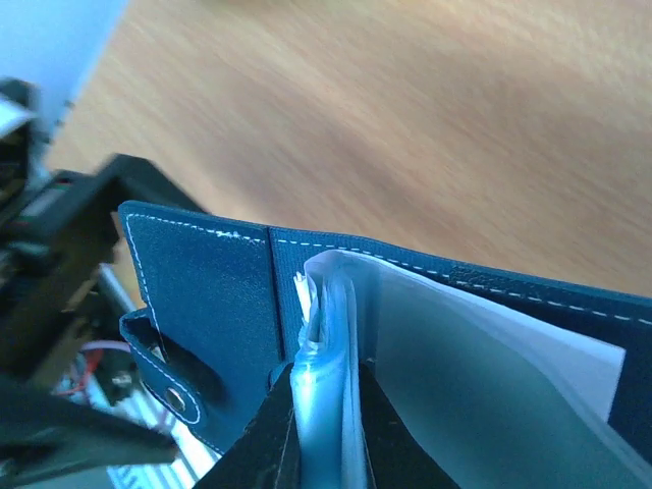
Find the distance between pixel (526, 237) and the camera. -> about 24.1 centimeters
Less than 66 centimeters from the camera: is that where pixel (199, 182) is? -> yes
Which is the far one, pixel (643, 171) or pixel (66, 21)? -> pixel (66, 21)
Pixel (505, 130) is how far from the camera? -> about 25.3 centimeters
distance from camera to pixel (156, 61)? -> about 42.9 centimeters
